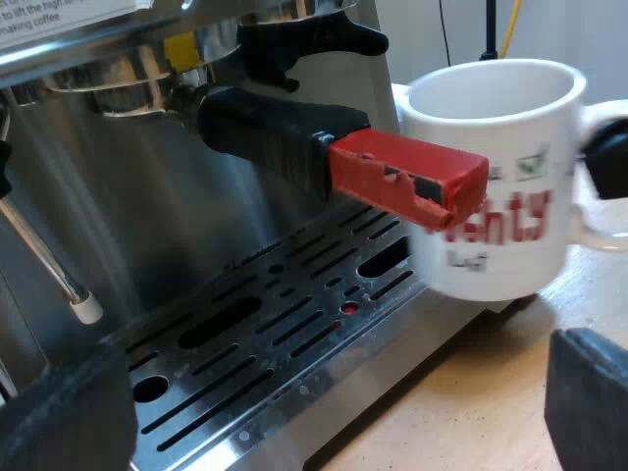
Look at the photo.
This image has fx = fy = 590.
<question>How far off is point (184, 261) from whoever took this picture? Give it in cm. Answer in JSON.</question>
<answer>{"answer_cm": 37.0}</answer>
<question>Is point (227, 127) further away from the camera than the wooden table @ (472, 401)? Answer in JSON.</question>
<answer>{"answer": false}</answer>
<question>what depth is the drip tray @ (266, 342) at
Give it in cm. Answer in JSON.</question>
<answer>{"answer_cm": 32.4}</answer>
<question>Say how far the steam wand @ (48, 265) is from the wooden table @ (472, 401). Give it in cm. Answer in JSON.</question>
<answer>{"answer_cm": 24.0}</answer>
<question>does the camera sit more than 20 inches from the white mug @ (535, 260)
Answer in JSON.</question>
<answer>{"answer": false}</answer>
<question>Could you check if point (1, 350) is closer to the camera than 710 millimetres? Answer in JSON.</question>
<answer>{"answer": true}</answer>
